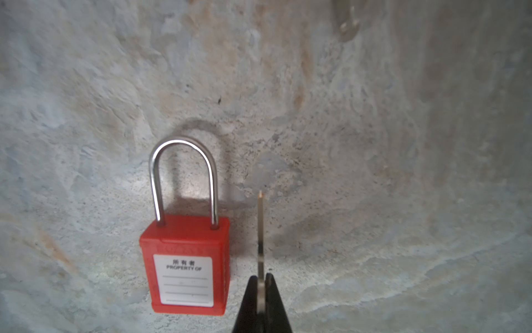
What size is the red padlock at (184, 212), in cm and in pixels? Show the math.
True size ≈ 8.5 cm
Edges: (184, 136), (184, 313)
Size in the image = 313 − 136 = 177 px
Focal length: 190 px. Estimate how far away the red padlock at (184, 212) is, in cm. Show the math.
Distance from the camera = focal length × true size / size in the image = 190 × 8.5 / 177 = 9.1 cm
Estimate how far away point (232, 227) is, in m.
0.105
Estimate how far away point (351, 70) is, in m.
0.079
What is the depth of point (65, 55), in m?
0.078
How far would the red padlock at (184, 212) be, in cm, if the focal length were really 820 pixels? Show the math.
Distance from the camera = focal length × true size / size in the image = 820 × 8.5 / 177 = 39.4 cm
